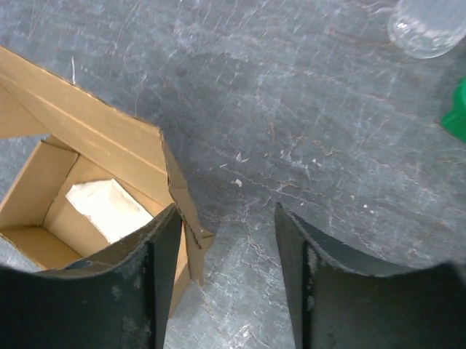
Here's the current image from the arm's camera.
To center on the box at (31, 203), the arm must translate left.
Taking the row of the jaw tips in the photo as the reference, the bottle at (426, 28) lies above it.
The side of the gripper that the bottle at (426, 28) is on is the right.
